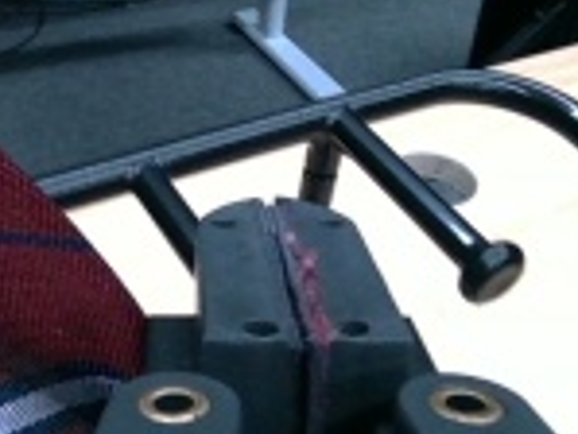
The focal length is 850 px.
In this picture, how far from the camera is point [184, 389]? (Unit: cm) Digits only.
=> 7.3
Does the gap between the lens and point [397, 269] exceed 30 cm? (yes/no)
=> yes
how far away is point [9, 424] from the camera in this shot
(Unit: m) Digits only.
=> 0.090
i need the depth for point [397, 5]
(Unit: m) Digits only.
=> 2.108
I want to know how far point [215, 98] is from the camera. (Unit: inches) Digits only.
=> 67.0
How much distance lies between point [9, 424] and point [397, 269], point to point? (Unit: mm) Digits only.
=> 345
